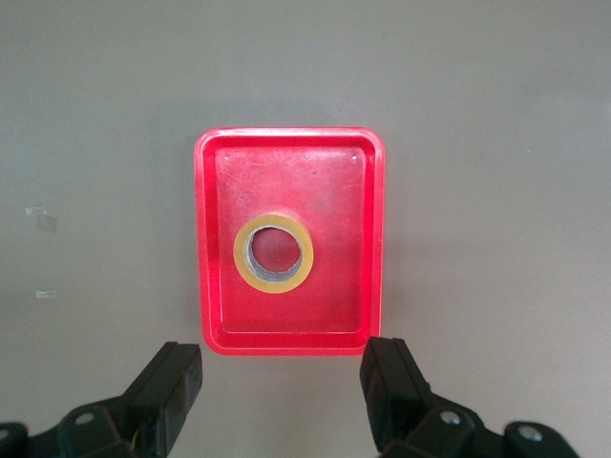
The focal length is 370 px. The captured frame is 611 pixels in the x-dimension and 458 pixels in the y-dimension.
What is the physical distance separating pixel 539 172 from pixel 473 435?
53.8 centimetres

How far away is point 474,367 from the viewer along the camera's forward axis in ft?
1.922

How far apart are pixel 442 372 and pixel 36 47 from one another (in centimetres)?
77.8

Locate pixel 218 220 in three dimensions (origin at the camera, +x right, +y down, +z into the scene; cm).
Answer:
(-13.4, -1.4, 55.4)

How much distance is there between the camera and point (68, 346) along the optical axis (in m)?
0.590

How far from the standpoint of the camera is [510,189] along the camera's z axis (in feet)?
1.779

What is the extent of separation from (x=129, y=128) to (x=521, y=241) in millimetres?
608

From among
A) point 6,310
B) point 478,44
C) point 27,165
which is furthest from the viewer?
point 6,310

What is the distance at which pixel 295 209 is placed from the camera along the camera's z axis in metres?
0.550

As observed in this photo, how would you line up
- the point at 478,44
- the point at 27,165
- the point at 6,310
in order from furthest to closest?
the point at 6,310 > the point at 27,165 > the point at 478,44

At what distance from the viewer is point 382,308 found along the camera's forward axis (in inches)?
22.55

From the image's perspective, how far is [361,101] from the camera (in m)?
0.527

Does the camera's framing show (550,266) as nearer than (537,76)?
No

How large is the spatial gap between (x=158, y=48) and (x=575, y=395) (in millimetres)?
834

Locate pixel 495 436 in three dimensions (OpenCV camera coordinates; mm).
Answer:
(57, 63, 111)

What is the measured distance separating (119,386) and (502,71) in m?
0.761

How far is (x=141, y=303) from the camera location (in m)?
0.577

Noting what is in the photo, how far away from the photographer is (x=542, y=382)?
588mm

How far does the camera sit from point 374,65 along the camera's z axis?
1.703ft

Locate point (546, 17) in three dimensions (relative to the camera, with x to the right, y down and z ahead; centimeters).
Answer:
(33.0, -29.5, 50.7)

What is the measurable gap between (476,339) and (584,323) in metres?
0.169

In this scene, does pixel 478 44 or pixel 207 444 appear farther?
pixel 207 444

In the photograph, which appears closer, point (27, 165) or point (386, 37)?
point (386, 37)
